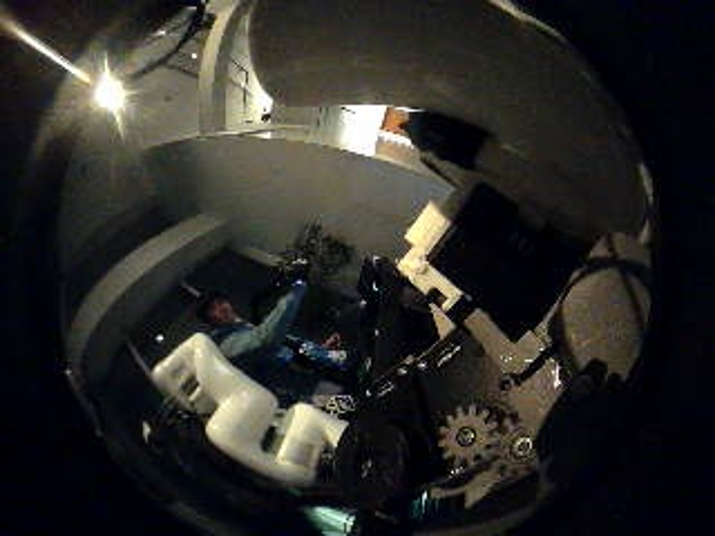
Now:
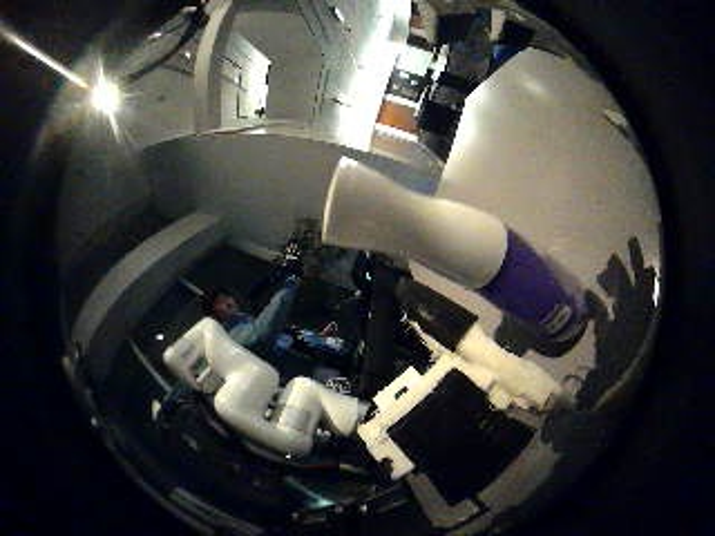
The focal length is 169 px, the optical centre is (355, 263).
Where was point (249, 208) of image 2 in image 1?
[251, 213]
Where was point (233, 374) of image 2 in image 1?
[227, 397]
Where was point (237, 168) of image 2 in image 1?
[241, 172]
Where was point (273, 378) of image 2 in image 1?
[271, 403]
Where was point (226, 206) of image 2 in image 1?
[229, 210]
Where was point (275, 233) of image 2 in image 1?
[278, 238]
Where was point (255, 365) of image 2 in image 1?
[251, 388]
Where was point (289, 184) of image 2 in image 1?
[292, 189]
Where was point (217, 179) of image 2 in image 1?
[221, 182]
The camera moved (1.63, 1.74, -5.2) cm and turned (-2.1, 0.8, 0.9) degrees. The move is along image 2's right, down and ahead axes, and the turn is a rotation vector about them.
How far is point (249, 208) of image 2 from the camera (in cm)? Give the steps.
In image 1: (251, 213)
Lens distortion: too large to triangulate
Depth ~ 230.5 cm
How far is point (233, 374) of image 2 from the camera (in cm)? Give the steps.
In image 1: (227, 397)
Lens distortion: too large to triangulate
Depth ~ 24.6 cm
